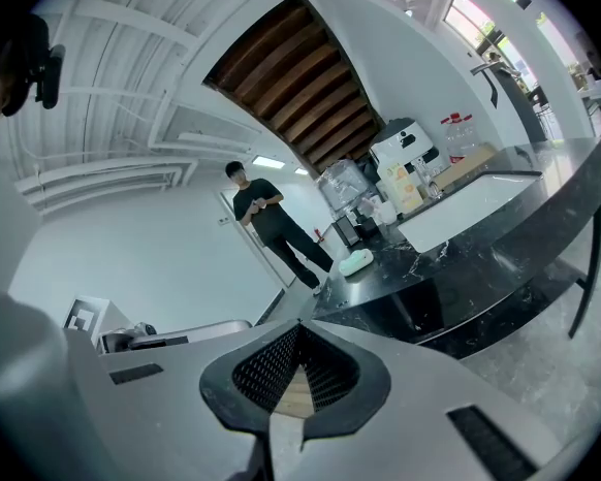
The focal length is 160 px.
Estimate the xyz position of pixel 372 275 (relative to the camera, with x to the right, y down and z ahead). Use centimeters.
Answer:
(17.3, 8.3, 35.2)

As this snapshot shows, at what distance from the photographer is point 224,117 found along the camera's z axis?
1438 mm

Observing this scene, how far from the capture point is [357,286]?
35.1 centimetres

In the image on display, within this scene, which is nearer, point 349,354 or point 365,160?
point 349,354

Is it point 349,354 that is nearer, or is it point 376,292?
point 349,354

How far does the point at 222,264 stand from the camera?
6.011 ft

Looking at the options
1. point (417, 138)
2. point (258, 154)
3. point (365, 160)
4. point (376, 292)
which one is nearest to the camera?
point (376, 292)

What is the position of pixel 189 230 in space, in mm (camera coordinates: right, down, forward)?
(-1354, -124, 1673)

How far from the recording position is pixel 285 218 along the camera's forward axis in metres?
1.602

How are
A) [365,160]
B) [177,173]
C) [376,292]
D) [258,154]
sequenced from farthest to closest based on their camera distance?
1. [258,154]
2. [365,160]
3. [177,173]
4. [376,292]

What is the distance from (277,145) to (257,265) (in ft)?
7.779

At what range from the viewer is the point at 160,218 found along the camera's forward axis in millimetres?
1433

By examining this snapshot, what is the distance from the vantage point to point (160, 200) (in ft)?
4.906

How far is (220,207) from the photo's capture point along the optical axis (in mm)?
2179

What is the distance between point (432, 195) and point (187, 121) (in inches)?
85.27

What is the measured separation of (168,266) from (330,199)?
185.9 cm

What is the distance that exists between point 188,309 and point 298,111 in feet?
8.304

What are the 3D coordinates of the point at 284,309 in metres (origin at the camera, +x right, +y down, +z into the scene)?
(-0.219, 0.940, 2.024)

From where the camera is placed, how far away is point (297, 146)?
6.741 feet

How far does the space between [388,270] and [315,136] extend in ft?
7.265

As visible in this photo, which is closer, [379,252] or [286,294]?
[379,252]

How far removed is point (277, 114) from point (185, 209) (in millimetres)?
1646

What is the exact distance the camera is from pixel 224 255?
6.267 feet
